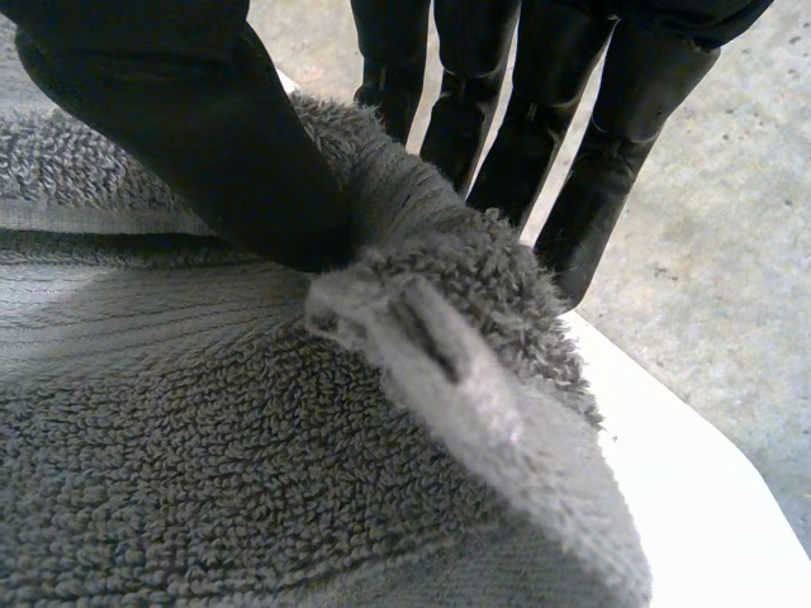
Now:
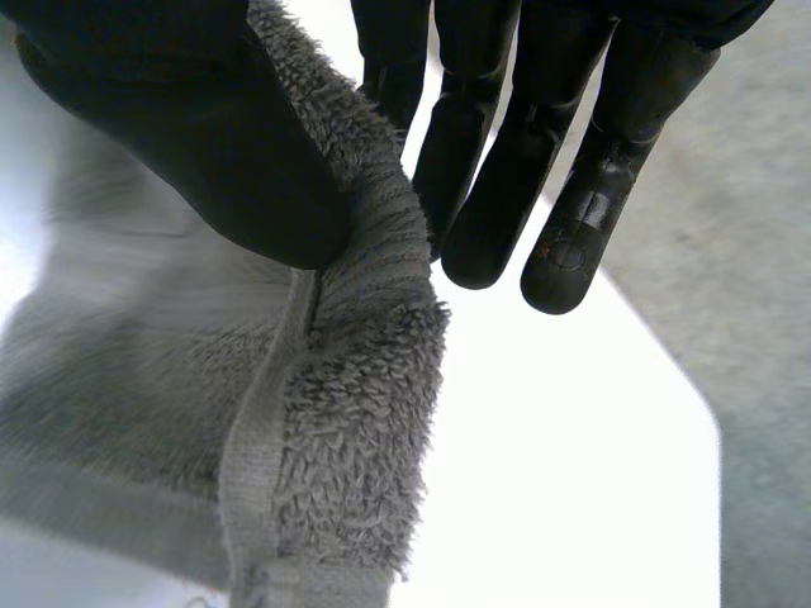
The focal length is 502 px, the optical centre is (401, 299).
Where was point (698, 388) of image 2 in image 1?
[717, 427]
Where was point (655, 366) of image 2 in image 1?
[675, 411]
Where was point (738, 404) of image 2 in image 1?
[764, 436]
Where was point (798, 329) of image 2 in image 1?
[801, 342]
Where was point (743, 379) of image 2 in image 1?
[761, 407]
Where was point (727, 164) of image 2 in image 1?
[685, 190]
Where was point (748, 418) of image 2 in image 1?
[778, 450]
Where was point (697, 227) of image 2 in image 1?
[672, 257]
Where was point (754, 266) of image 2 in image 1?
[739, 286]
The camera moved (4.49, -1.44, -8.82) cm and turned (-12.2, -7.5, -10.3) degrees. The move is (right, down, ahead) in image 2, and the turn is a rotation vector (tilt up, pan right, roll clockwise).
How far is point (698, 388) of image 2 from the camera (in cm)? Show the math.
In image 1: (717, 427)
Lens distortion: small
Corrected for the turn = (717, 427) rotated by (12.2, 7.5, 10.3) degrees = (779, 387)
Disparity in x = 779 - 698 = 81 px
Pixels from centre = 779 - 401 = 378 px
Depth = (focal length · move right - pixels from centre · move ahead) / disparity = (502 · 4.49 - 378 · (-8.82)) / 81 = (2253.98 - (-3333.96)) / 81 = 5587.94 / 81 = 69.0 cm
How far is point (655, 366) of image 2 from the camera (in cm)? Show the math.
In image 1: (675, 411)
Lens distortion: small
Corrected for the turn = (675, 411) rotated by (12.2, 7.5, 10.3) degrees = (738, 362)
Disparity in x = 738 - 655 = 83 px
Pixels from centre = 738 - 401 = 337 px
Depth = (focal length · move right - pixels from centre · move ahead) / disparity = (502 · 4.49 - 337 · (-8.82)) / 83 = (2253.98 - (-2972.34)) / 83 = 5226.32 / 83 = 63.0 cm
